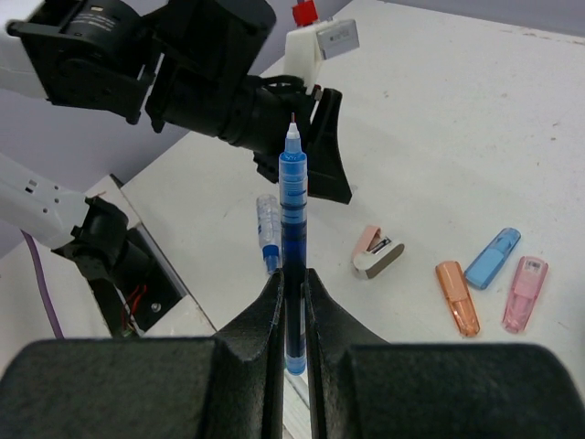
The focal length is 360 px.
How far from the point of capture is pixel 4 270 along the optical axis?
0.69 metres

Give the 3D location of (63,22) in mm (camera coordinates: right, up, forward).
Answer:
(-157, 135, 236)

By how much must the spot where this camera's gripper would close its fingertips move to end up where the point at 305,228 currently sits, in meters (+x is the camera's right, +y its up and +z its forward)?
(0.004, 0.017, -0.019)

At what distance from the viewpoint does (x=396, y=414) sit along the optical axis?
0.03 meters

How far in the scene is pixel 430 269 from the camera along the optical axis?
0.43 metres

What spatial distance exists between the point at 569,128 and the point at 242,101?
1.452ft

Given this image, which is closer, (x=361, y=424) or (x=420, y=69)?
(x=361, y=424)

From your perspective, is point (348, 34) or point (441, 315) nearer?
point (348, 34)

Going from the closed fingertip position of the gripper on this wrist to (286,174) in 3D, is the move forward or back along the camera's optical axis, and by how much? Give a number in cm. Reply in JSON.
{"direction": "back", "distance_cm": 3.2}

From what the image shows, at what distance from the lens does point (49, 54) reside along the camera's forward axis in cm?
23.5

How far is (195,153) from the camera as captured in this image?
2.314ft

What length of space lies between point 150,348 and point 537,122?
23.30 inches

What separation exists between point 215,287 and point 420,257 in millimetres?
281

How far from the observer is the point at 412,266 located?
1.425ft

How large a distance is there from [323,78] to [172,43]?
0.50 meters

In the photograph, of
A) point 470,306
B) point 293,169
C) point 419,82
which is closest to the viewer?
point 293,169

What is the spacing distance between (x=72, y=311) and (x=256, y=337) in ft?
2.02

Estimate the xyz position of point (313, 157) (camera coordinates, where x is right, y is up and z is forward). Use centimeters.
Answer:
(1.3, 6.0, 32.0)

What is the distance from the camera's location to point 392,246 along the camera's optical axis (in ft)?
1.42

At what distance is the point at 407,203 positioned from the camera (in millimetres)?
486

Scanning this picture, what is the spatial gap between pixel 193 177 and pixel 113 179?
201mm

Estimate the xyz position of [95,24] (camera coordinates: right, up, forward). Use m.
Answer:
(-0.135, 0.133, 0.235)

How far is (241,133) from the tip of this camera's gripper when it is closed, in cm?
18.4

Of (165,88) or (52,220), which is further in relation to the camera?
(52,220)

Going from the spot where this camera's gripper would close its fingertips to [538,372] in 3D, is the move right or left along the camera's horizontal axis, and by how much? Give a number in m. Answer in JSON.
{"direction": "right", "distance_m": 0.023}

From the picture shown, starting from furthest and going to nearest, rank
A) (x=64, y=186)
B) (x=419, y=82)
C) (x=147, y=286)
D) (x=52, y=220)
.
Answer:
(x=64, y=186) > (x=419, y=82) > (x=147, y=286) > (x=52, y=220)

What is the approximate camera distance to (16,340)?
573 mm
